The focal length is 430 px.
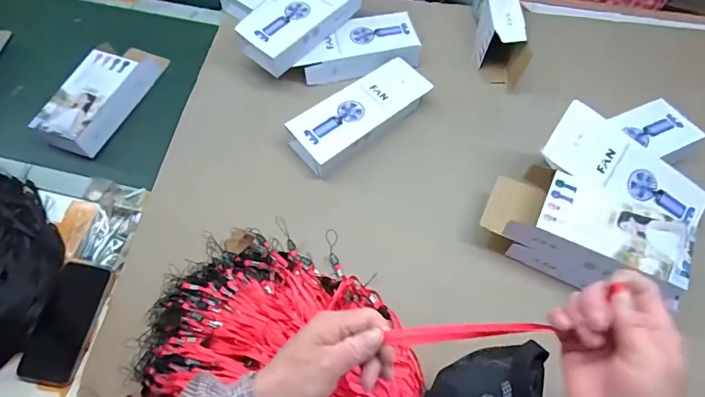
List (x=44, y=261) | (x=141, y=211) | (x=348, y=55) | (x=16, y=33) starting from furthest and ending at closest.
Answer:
1. (x=16, y=33)
2. (x=348, y=55)
3. (x=141, y=211)
4. (x=44, y=261)

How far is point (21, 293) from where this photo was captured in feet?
1.940

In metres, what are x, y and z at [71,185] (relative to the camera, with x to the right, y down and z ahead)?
(-0.477, -0.023, 0.727)

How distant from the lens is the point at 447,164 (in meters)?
0.727

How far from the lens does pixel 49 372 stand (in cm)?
78.6

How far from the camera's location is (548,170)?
606mm

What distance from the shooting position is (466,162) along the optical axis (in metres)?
0.721

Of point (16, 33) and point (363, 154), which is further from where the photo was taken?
point (16, 33)

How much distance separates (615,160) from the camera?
606mm

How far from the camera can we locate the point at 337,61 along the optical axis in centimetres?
78.4

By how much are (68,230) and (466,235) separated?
0.646 metres

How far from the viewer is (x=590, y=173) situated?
60.3 cm

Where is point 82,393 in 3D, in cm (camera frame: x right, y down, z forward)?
(-36.3, 26.1, 57.4)

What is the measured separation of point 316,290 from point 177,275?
207mm

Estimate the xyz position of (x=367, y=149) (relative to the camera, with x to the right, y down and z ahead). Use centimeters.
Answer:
(2.6, -8.3, 72.9)

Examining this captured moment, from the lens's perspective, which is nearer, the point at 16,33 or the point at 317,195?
the point at 317,195

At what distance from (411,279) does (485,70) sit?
0.430 m

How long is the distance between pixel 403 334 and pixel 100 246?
55.0 cm

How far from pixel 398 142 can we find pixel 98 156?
52.9 centimetres

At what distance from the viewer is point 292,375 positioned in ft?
1.049

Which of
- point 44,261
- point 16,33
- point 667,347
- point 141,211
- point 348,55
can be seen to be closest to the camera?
point 667,347

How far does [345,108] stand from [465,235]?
29.0cm

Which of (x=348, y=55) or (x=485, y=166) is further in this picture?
(x=348, y=55)
